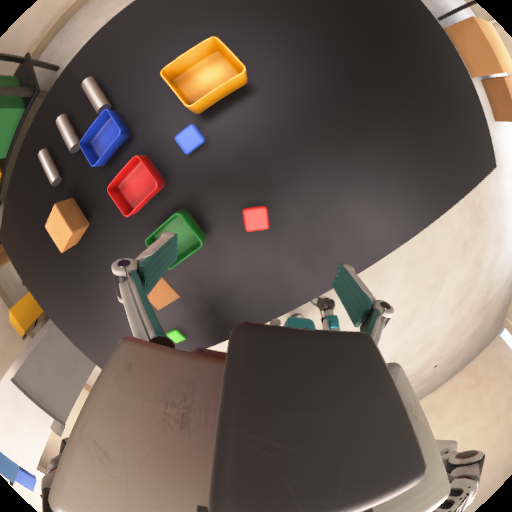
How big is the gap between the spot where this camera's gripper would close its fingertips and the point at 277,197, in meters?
0.179

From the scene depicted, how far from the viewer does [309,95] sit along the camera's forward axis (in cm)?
24.4

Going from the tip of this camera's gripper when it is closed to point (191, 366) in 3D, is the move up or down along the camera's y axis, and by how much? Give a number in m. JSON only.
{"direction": "down", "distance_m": 0.024}

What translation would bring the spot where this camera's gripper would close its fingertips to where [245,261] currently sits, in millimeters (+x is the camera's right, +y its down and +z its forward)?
(-22, 6, 195)

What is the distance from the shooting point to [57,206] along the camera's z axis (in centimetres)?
25.5

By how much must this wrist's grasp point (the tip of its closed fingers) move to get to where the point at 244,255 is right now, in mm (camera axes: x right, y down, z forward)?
(-23, -5, 190)

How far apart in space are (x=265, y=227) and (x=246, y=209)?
0.043m

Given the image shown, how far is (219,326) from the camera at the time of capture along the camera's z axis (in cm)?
43.8

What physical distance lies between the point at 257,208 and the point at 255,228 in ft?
0.109

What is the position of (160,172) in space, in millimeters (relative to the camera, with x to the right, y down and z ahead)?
(-162, -141, 297)

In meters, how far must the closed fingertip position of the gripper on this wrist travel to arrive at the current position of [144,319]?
0.112

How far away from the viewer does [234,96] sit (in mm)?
247

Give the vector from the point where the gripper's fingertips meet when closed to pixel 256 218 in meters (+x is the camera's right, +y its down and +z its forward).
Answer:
(-0.002, -0.064, 0.149)

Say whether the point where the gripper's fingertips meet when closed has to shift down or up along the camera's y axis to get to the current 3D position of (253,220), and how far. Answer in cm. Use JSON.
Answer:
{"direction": "up", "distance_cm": 6.1}

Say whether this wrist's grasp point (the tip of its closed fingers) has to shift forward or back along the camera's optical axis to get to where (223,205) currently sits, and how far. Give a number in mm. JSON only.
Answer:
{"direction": "forward", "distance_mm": 151}

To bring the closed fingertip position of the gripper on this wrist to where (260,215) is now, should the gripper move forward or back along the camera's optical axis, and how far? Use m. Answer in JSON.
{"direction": "forward", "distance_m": 0.147}

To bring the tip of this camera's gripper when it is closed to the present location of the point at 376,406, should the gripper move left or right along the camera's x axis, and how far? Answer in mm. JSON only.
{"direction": "right", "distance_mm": 16}

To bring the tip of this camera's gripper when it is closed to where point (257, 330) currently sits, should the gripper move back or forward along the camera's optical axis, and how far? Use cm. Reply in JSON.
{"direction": "back", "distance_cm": 13.9}

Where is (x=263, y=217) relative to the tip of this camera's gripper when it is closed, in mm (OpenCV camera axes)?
(9, -66, 148)

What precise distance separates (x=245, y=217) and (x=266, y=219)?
34 mm
